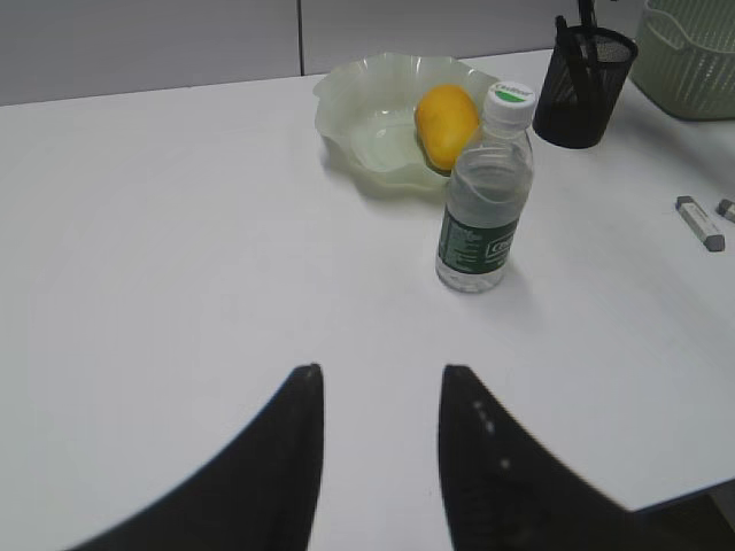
- Would the tool's pointing direction hit within 2 inches of the bottle cap @ (509, 106)?
- No.
- how far forward must the claw go to be level with the bottle cap @ (509, 106)
- Approximately 10.4 inches.
